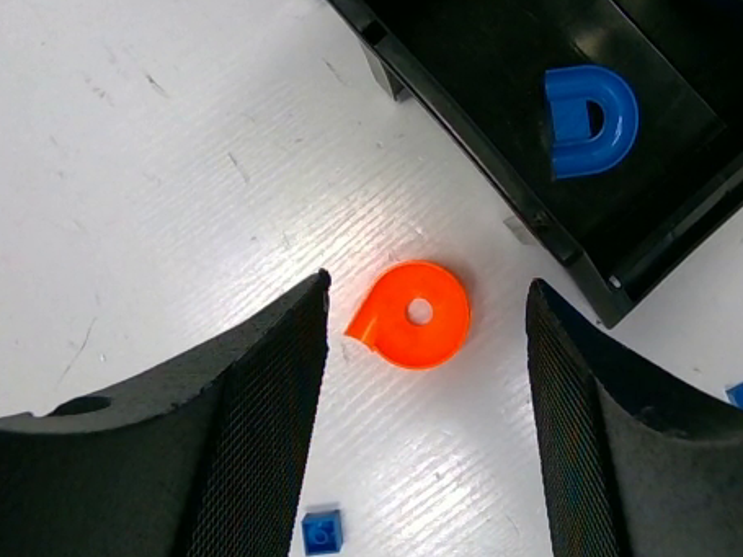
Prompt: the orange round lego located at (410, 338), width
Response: 5 centimetres.

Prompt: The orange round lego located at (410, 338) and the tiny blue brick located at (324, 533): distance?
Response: 10 centimetres.

